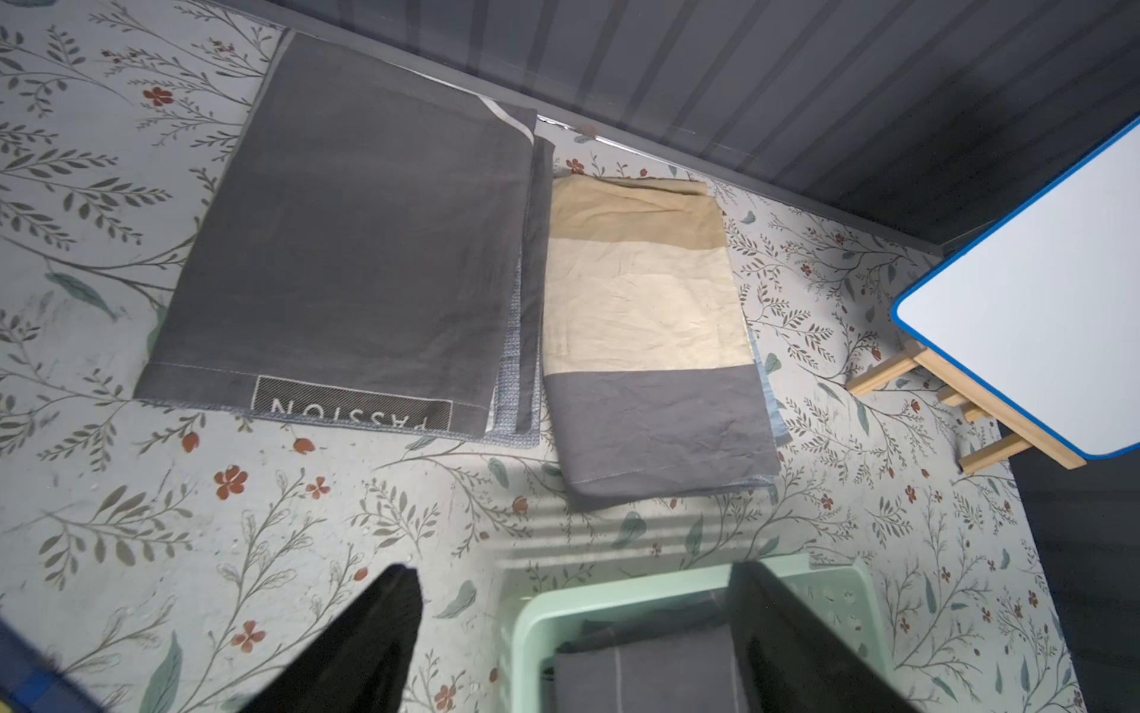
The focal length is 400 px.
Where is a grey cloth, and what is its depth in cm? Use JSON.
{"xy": [338, 318], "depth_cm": 25.8}
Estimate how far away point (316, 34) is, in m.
0.337
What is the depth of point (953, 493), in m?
0.449
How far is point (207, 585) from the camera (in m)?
0.216
